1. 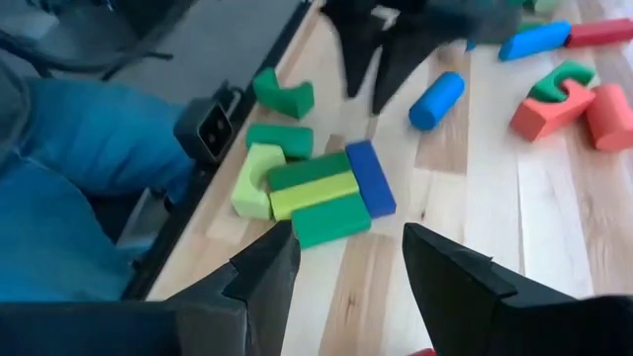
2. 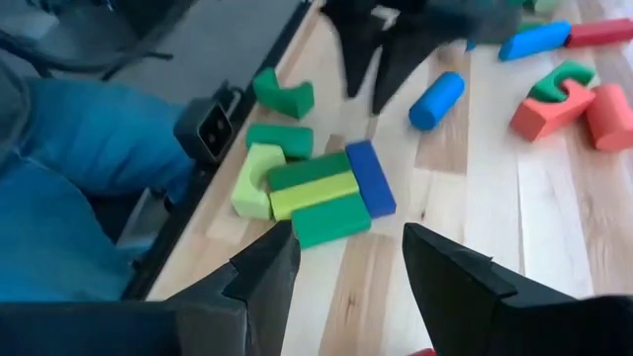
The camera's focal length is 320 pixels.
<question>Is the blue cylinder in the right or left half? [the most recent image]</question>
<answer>Right</answer>
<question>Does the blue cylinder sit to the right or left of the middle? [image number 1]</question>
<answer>Right</answer>
